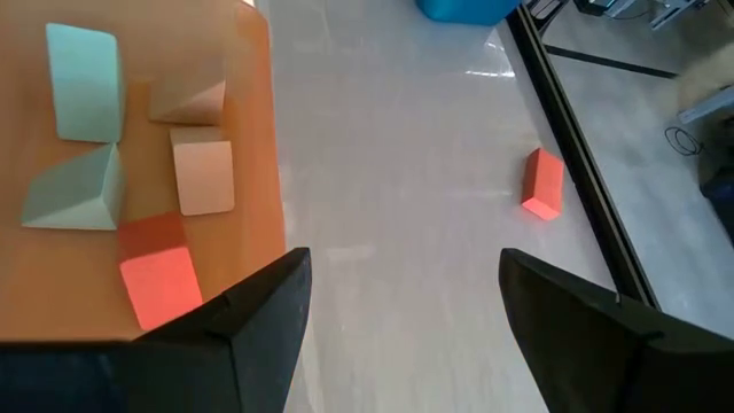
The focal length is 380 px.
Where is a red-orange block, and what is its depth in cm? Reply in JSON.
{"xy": [541, 185], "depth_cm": 32.2}
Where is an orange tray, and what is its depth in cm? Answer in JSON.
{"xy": [139, 172], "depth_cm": 21.3}
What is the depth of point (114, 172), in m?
0.182
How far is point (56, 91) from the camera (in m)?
0.193
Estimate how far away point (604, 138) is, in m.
1.983
